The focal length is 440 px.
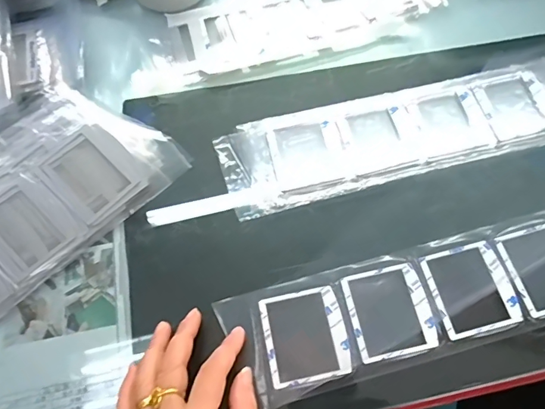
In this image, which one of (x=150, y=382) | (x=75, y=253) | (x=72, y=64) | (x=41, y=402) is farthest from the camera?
(x=72, y=64)

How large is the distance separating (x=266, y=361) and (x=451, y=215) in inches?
7.70

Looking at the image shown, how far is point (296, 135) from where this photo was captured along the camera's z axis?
403mm

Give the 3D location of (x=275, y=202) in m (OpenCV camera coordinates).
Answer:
(0.003, -0.002, 0.380)

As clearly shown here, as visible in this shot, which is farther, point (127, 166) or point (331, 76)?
point (331, 76)

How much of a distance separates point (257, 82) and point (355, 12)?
127 mm

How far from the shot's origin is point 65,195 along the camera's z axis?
0.377 meters

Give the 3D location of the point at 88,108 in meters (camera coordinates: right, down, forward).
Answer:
(-0.164, -0.086, 0.405)

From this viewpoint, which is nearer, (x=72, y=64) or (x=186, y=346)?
(x=186, y=346)

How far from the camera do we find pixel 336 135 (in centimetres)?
39.9

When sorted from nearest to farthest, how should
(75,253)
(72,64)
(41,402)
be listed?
(41,402), (75,253), (72,64)

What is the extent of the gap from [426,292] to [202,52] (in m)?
0.314

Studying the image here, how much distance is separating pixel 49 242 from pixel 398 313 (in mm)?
296

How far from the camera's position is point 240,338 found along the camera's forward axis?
0.329 metres

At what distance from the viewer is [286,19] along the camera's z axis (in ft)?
1.519

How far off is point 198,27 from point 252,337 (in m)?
0.318

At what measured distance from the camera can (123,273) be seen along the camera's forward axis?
372mm

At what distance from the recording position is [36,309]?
364mm

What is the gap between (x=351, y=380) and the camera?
1.046ft

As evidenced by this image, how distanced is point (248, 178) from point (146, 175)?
89 millimetres

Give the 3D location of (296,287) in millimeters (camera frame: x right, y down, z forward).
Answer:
(19, 66, 350)

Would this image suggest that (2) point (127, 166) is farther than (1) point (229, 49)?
No

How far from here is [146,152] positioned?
398 mm
